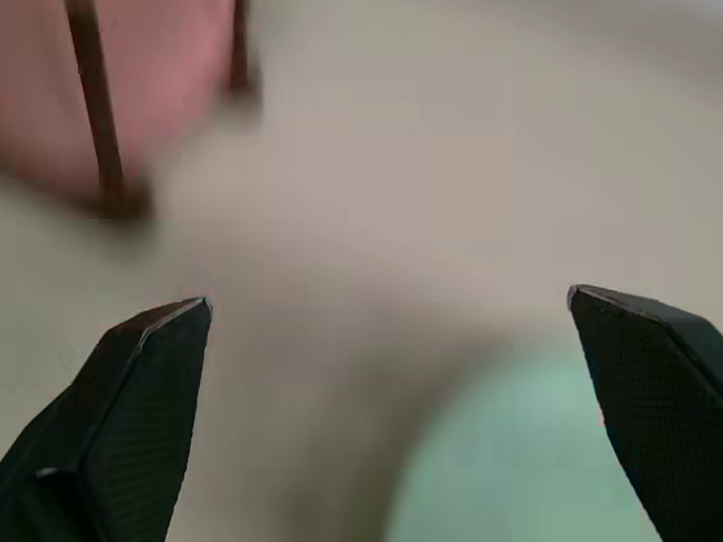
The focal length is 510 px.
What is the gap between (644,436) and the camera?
0.078 metres

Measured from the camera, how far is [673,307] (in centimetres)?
8.0

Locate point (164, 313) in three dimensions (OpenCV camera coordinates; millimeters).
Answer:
(-33, 7, 83)

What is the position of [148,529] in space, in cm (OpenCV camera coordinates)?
(-2.9, 3.6, 6.8)

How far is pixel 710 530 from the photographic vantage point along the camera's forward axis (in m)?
0.065

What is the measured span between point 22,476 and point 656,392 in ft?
0.273

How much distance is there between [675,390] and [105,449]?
0.075 meters

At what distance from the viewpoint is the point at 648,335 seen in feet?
0.253

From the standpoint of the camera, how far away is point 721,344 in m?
0.071

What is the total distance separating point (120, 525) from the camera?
62mm

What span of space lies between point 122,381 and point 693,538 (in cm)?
7.8

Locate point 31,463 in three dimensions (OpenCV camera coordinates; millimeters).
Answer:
(-37, 22, 55)

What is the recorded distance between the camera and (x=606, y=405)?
90mm

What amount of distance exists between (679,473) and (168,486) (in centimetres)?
7.3

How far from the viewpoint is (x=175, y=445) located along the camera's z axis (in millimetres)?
79

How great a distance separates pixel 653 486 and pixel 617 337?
2.3 cm

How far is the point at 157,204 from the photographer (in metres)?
0.193
